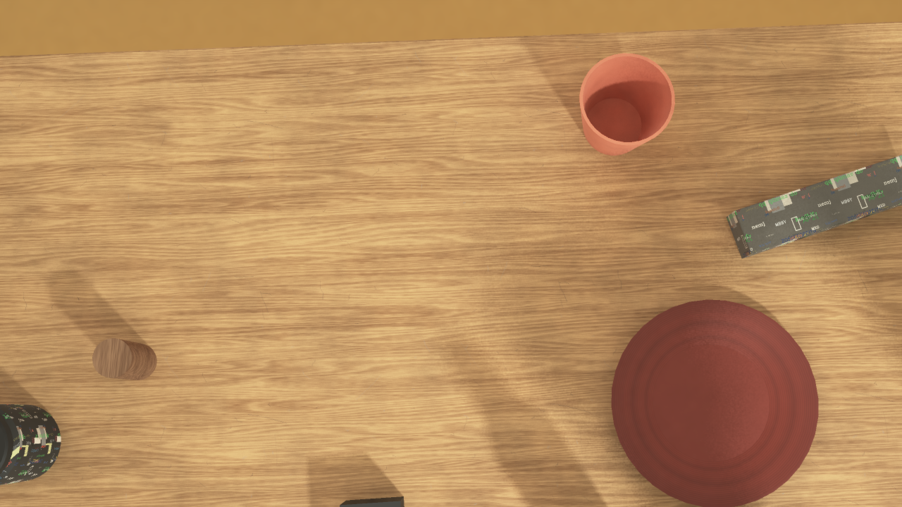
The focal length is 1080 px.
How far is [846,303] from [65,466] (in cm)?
79.2

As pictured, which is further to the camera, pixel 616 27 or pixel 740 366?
pixel 616 27

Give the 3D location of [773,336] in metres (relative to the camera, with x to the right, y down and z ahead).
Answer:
(0.316, 0.081, 1.058)

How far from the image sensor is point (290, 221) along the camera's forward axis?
1.098 m

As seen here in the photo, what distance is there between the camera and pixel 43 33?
1.874 m

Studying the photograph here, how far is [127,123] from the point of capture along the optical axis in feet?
3.658

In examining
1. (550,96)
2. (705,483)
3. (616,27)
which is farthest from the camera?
(616,27)

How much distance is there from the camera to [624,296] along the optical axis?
1.082m

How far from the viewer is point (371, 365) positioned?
3.529ft

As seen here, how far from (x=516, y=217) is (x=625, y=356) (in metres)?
0.177

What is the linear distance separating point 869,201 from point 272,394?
2.026 ft

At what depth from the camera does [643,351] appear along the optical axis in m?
1.059

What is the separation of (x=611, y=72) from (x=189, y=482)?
0.576 metres

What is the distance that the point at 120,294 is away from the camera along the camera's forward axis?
3.575 ft

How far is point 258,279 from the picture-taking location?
1.090 m

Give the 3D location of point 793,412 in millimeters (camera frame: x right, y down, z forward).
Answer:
(334, 155, 1051)

